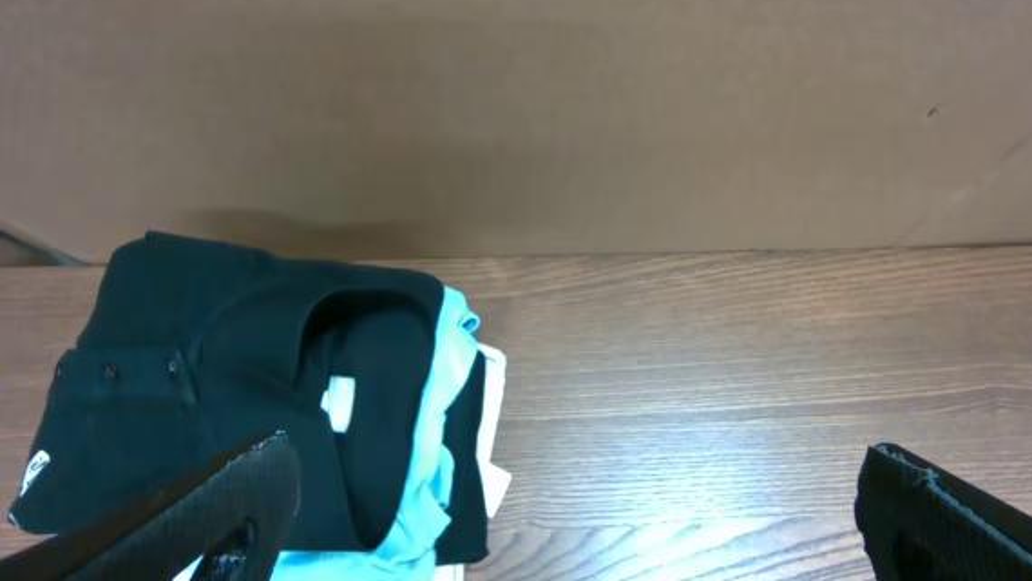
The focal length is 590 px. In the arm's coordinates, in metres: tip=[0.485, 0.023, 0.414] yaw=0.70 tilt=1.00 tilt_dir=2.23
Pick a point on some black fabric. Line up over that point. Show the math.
Black fabric: pixel (227, 326)
Spot straight below the gripper: (538, 580)
Gap right in the picture ≈ -0.186 m
Gap up in the picture ≈ 0.116 m
Picture right, in the arm's axes = (cos(yaw), sin(yaw)) = (cos(0.70), sin(0.70)) = (0.765, 0.644)
Picture up, in the arm's axes = (-sin(yaw), cos(yaw)) = (-0.644, 0.765)
Move = gap right · picture right + gap up · picture up = -0.186 · (0.765, 0.644) + 0.116 · (-0.644, 0.765) = (-0.217, -0.031) m
New position = tip + move = (0.485, 0.023) + (-0.217, -0.031) = (0.268, -0.008) m
Distance to move = √((-0.217)² + (-0.031)²) = 0.219 m
Lined up before moving (within 0.02 m)? 0.219 ≥ 0.02, so no
